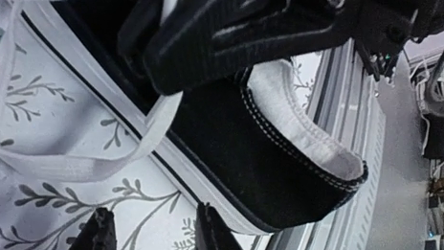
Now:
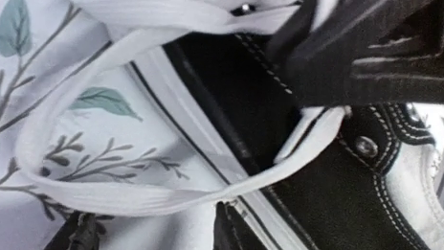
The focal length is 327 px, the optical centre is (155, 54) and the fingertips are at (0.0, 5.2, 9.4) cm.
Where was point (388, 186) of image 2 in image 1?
[254, 99]
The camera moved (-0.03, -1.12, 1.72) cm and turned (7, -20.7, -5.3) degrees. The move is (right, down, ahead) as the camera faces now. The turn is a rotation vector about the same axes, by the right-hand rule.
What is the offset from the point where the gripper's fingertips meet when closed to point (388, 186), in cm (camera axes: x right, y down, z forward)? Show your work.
In image 1: (254, 99)
Lens distortion: too large to triangulate
Estimated depth ≈ 9.7 cm
Right of the camera ≈ 8.9 cm
Down from the camera ≈ 5.0 cm
Offset = (right, down, depth) − fingertips = (8.9, 5.0, 9.7) − (0.0, 5.2, 9.4) = (8.9, -0.2, 0.3) cm
Is that point where the fingertips would close? no
